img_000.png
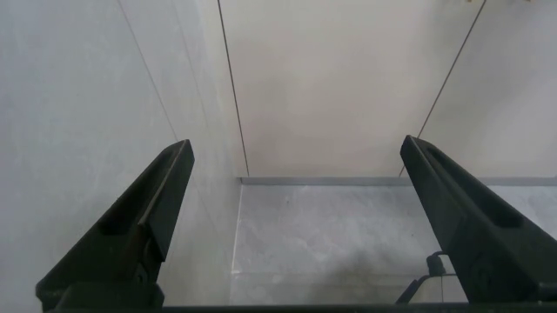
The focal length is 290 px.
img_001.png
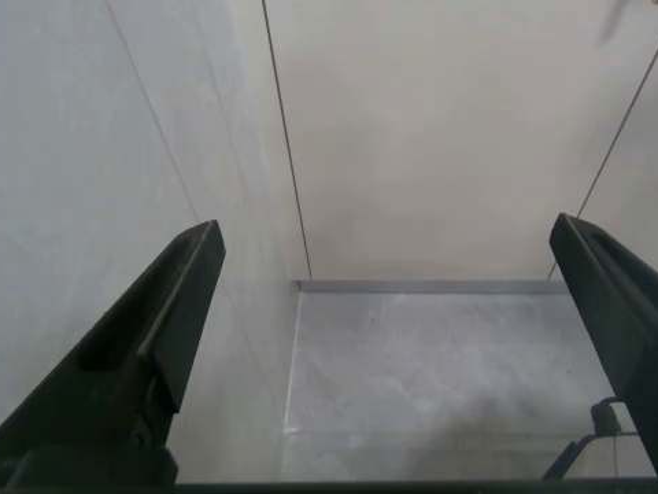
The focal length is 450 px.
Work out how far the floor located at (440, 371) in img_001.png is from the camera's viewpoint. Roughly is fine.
73 centimetres
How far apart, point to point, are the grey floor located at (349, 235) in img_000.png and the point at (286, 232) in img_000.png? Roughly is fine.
16 centimetres
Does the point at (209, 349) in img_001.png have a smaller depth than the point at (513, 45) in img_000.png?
yes
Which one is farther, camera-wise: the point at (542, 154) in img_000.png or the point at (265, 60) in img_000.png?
the point at (542, 154) in img_000.png
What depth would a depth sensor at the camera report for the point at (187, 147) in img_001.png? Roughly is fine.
32 centimetres
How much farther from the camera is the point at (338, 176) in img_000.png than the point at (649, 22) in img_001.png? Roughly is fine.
31 centimetres
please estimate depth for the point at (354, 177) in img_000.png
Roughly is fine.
73 centimetres
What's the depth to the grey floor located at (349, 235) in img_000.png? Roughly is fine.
74 centimetres
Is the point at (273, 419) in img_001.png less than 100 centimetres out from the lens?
yes
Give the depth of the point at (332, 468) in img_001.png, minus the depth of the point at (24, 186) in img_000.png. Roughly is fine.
51 centimetres
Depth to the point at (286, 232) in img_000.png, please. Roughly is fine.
75 centimetres
